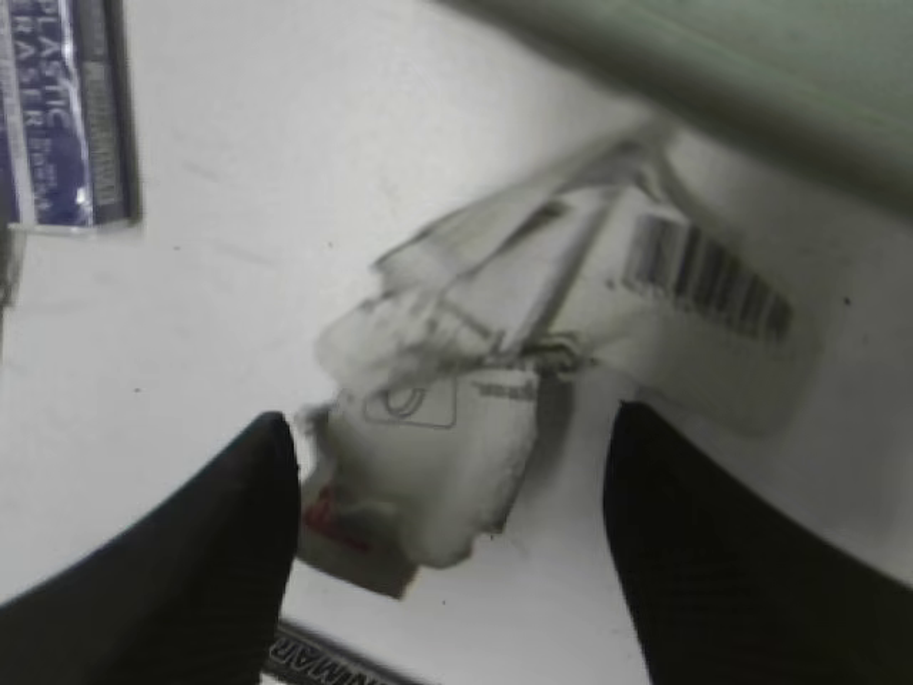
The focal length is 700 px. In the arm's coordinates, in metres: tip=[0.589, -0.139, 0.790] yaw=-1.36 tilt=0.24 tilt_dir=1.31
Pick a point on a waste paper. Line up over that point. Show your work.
Waste paper: at (457, 386)
Going straight down, the gripper lands at: (461, 441)
Offset right in the picture ≈ -0.001 m
Offset up in the picture ≈ 0.011 m
Picture right, in the arm's axes = (cos(yaw), sin(yaw)) = (cos(-1.36), sin(-1.36)) = (0.209, -0.978)
Picture up, in the arm's axes = (-sin(yaw), cos(yaw)) = (0.978, 0.209)
Move = offset right × picture right + offset up × picture up = -0.001 × (0.209, -0.978) + 0.011 × (0.978, 0.209) = (0.011, 0.003) m
Goal = tip + move = (0.589, -0.139) + (0.011, 0.003) = (0.600, -0.136) m
Distance to move = √(0.011² + 0.003²) = 0.011 m
Lined up to begin with (within 0.02 m)? 0.011 < 0.02, so yes
